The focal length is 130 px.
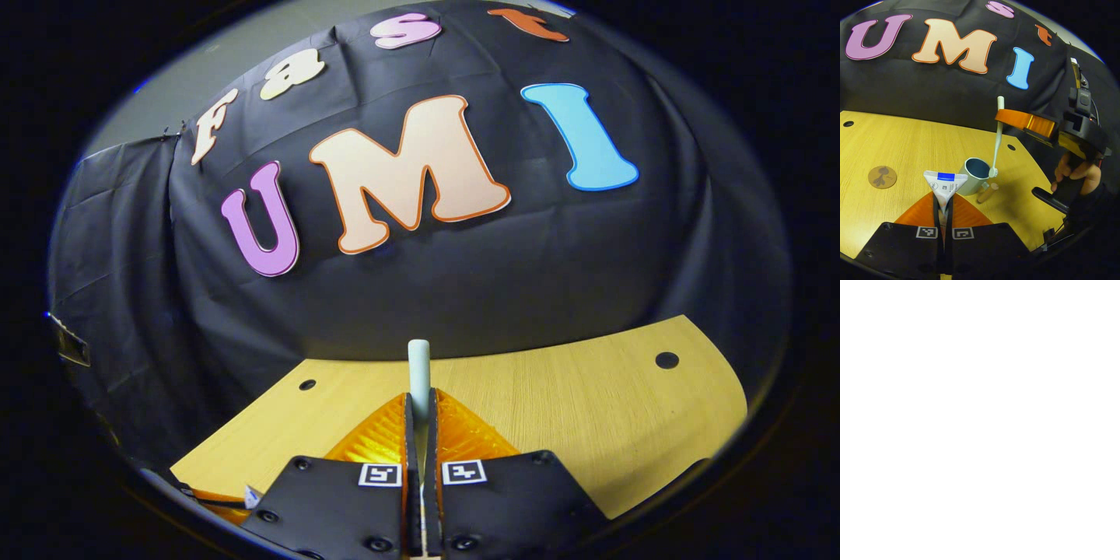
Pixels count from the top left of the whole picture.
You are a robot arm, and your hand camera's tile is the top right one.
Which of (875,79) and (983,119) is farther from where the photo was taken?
(983,119)

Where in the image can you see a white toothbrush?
(997, 143)

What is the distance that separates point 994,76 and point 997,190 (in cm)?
56.9

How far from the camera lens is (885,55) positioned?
0.929 ft

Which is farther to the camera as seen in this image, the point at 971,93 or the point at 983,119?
the point at 983,119

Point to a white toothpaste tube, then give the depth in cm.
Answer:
(945, 186), 12.0 cm

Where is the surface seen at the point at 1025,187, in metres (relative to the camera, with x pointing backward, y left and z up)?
(-0.473, -0.207, -0.218)

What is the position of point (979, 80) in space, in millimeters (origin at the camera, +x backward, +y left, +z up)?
(-542, -17, 321)

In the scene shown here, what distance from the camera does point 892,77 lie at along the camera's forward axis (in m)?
0.372

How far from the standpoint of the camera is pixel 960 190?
1.022 feet

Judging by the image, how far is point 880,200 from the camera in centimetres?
19.4

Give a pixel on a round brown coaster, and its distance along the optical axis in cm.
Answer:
(882, 177), 24.5 cm

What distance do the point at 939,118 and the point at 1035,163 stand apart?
0.622m

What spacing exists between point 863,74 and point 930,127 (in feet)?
1.504

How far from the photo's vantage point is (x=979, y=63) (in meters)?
0.476

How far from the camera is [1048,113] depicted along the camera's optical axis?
82.0cm

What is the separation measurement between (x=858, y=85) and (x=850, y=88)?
0.053 meters

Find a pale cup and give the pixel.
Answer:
(973, 175)

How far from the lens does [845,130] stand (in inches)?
11.21

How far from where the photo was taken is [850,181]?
174 millimetres

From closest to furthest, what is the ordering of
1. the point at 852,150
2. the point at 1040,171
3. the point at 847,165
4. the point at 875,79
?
1. the point at 847,165
2. the point at 852,150
3. the point at 875,79
4. the point at 1040,171
